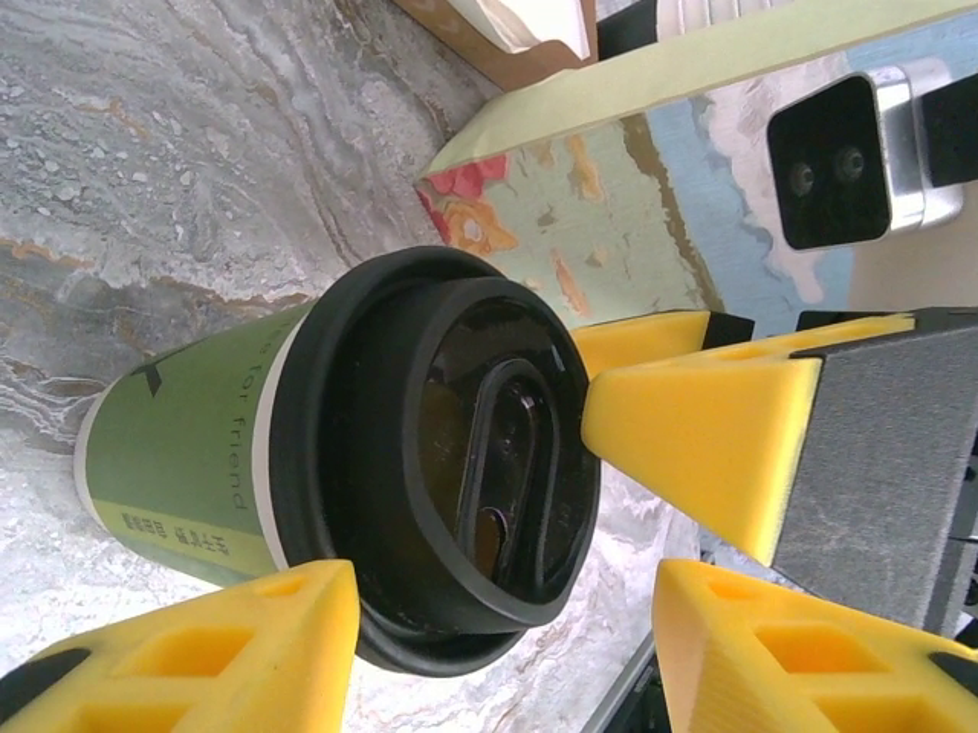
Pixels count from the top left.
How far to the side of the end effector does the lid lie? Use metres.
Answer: 0.009 metres left.
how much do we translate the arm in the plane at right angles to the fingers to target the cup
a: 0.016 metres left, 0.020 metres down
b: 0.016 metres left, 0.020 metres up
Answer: b
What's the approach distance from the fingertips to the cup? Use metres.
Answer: 0.011 metres.
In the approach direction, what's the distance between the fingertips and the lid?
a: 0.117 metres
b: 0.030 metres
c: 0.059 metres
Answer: b
